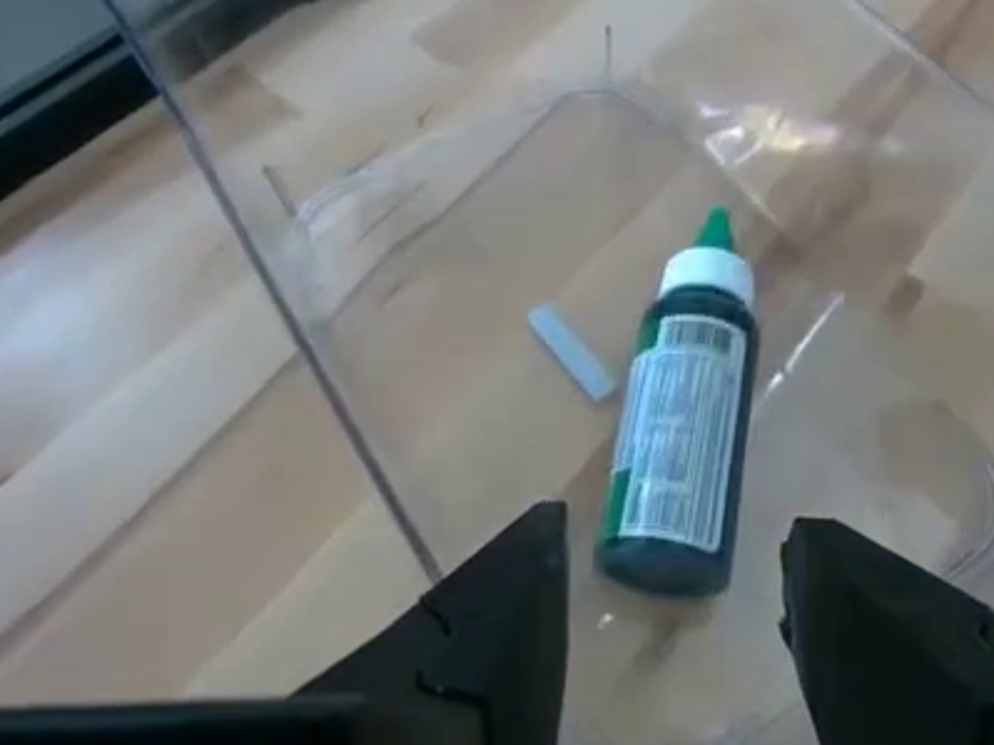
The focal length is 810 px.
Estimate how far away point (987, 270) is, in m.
0.28
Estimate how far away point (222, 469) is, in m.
0.24
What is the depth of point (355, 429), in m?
0.24
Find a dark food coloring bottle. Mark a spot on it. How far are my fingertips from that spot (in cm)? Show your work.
Where the fingertips would meet: at (687, 543), depth ~ 11.0 cm
Dark food coloring bottle: at (681, 419), depth ~ 21.1 cm
Ahead = object depth - fingertip depth = 21.1 - 11.0 = 10.1 cm
Right of the fingertips ~ 0.8 cm
Down from the fingertips ~ -1.4 cm
Straight-line distance = sqrt(ahead**2 + right**2 + down**2) = sqrt(10.1**2 + 0.8**2 + (-1.4)**2) = 10.2 cm
